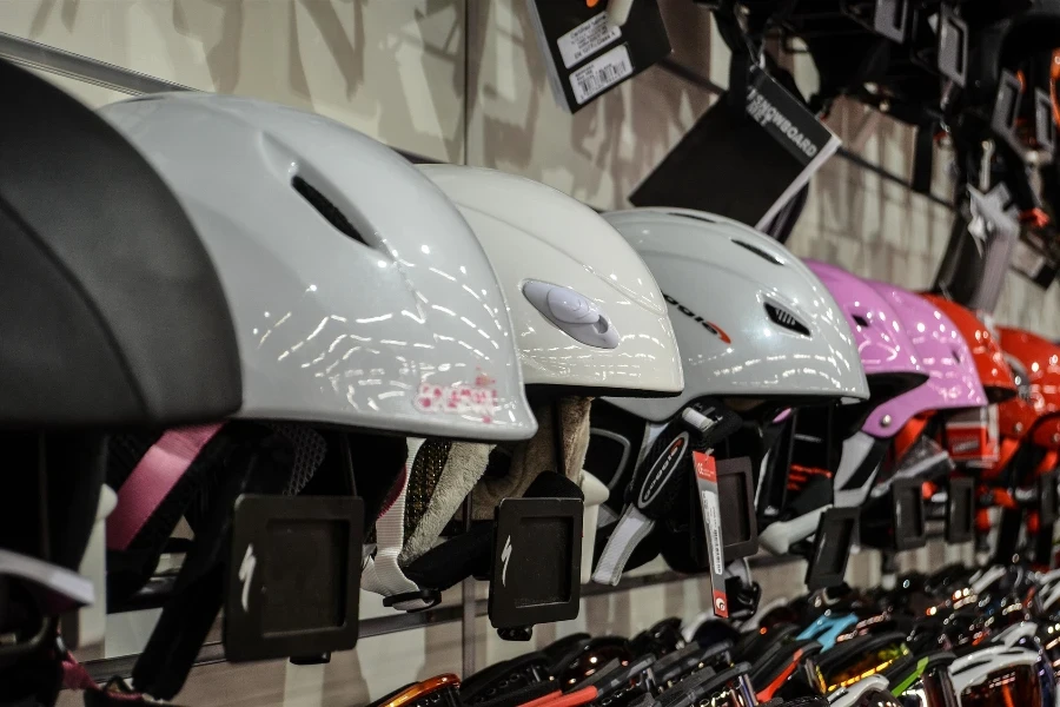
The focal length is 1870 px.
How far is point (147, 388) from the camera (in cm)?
92.0
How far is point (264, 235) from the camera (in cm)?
100.6
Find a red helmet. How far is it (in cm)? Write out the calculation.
Location: (981, 350)
Opposite edges: (936, 295), (1012, 397)
Span in the image = √((1012 - 936)² + (397 - 295)²) = 127 px
Actual span ≈ 12.1 cm
Distance from the camera = focal length × actual span / span in the image = 1870 × 12.1 / 127 = 178.2 cm
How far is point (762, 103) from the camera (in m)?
1.591
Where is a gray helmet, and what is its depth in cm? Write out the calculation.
Location: (337, 270)
Opposite edges: (150, 97), (528, 436)
Span in the image = √((528 - 150)² + (436 - 97)²) = 508 px
Actual span ≈ 27.8 cm
Distance from the camera = focal length × actual span / span in the image = 1870 × 27.8 / 508 = 102.3 cm
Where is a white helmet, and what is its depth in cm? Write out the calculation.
Location: (556, 345)
Opposite edges: (418, 607), (591, 211)
Span in the image = √((591 - 418)² + (607 - 211)²) = 432 px
Actual span ≈ 27.7 cm
Distance from the camera = focal length × actual span / span in the image = 1870 × 27.7 / 432 = 119.9 cm
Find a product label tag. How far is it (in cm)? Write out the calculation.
Location: (711, 528)
Opposite edges: (703, 453), (723, 618)
Span in the image = √((723 - 703)² + (618 - 453)²) = 166 px
Actual span ≈ 11.6 cm
Distance from the camera = focal length × actual span / span in the image = 1870 × 11.6 / 166 = 130.7 cm
